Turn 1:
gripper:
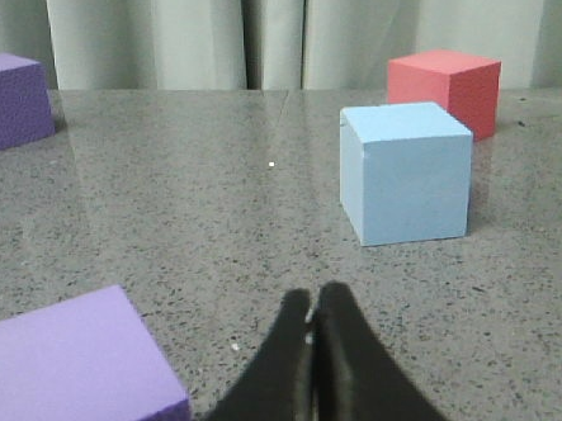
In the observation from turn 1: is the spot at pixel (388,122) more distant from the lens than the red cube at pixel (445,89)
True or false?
False.

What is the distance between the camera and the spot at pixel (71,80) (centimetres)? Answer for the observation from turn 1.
65.9

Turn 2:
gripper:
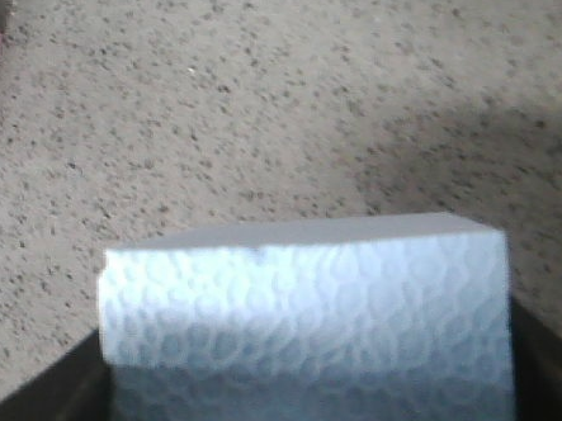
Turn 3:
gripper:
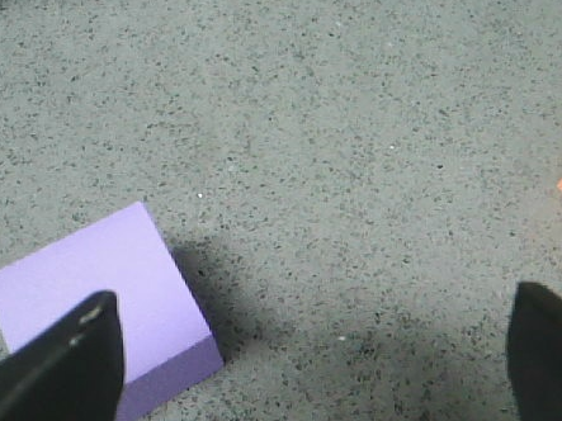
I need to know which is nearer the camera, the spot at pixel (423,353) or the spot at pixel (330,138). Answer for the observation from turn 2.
spot at pixel (423,353)

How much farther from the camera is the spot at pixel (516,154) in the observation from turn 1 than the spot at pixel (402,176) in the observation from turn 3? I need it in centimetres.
13.2

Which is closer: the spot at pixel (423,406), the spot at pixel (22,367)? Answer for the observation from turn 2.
spot at pixel (423,406)

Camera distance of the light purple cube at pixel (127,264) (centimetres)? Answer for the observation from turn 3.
23.4

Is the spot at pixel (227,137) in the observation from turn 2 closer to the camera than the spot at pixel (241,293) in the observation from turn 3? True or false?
True.

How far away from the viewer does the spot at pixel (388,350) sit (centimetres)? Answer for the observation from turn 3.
28.1

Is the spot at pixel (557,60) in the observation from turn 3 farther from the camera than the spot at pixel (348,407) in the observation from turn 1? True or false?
True.

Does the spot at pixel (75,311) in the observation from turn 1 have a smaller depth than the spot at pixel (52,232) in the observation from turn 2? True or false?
True.

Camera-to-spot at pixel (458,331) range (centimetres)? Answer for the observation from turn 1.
26.9

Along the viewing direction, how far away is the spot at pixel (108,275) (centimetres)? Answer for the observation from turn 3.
23.2

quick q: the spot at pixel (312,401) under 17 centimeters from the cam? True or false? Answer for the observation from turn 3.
False.

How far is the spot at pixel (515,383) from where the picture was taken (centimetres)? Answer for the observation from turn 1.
24.0

